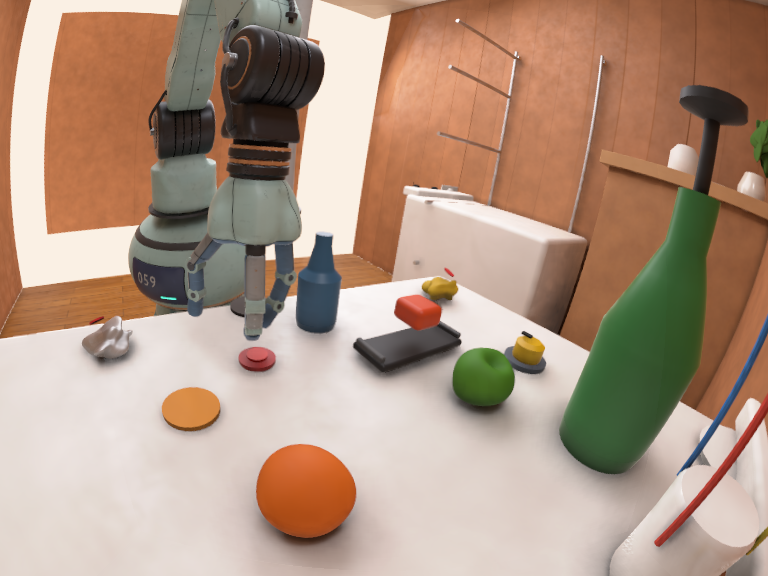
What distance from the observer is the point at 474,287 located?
73.05 inches

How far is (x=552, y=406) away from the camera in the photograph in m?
0.375

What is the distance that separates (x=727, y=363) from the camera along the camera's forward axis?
906mm

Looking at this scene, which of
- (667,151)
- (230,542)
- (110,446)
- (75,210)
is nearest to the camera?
(230,542)

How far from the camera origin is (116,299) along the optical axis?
1.998m

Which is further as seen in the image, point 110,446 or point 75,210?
point 75,210

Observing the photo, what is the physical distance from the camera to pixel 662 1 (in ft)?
3.821

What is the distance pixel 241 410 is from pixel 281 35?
333mm

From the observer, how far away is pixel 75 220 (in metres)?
3.073

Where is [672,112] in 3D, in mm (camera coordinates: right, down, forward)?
(1582, -962, 1358)

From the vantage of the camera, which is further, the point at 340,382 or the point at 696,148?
the point at 696,148

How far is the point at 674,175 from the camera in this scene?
1.093 meters

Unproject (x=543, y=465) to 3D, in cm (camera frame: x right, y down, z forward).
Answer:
(14.9, 16.6, 28.6)

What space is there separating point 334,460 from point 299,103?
11.54 inches

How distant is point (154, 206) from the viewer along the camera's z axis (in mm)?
619

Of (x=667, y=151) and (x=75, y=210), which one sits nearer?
(x=667, y=151)

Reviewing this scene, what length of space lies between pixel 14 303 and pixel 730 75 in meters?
4.645

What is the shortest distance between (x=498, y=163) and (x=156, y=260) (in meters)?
2.222

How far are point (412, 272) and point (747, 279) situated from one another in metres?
1.820

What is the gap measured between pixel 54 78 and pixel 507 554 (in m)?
4.901

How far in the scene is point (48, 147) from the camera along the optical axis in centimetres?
254.0

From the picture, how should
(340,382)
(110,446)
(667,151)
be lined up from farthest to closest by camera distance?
(667,151), (340,382), (110,446)

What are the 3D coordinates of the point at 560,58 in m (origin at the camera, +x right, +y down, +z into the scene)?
(1.140, -1.482, 1.801)
